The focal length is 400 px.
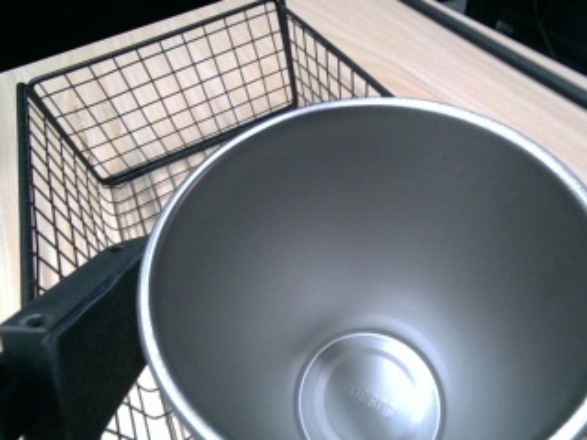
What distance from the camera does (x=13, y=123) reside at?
13.20 inches

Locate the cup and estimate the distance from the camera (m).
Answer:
[384, 275], 0.110 m

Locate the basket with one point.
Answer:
(153, 110)

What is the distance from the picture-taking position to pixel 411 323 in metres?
0.111

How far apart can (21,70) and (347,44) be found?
0.312 meters

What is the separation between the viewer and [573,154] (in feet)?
0.747

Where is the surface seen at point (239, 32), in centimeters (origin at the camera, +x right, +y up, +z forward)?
(-5.2, 18.2, 38.6)

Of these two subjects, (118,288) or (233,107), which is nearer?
(118,288)

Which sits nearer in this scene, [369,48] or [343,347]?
[343,347]

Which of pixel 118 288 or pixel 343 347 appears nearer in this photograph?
pixel 118 288

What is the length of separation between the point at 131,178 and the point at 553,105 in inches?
11.24

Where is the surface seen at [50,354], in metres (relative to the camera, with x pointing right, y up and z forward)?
(-0.034, -0.019, 0.057)

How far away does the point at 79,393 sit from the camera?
6.3 cm

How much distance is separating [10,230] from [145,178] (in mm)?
87

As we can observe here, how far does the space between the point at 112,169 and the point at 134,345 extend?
230 millimetres

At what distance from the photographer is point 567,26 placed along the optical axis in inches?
47.24

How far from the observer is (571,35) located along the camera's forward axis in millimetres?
1206

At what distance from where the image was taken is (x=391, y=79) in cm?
30.1

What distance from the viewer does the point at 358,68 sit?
0.187m
